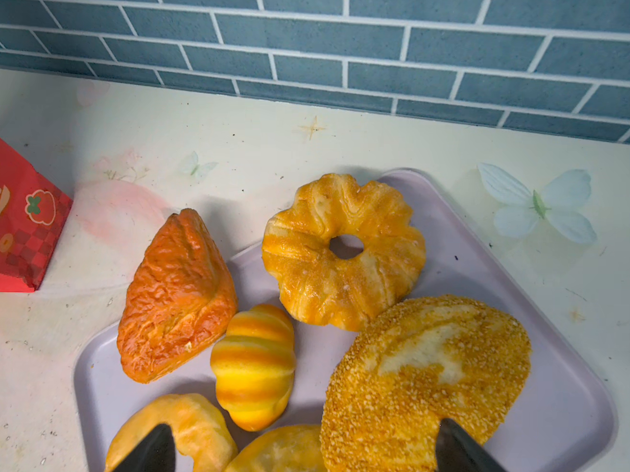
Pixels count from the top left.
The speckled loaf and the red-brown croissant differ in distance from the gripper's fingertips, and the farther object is the red-brown croissant.
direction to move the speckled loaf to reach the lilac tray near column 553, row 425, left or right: right
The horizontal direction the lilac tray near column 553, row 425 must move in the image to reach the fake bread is left.
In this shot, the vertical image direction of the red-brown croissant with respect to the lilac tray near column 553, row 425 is up.
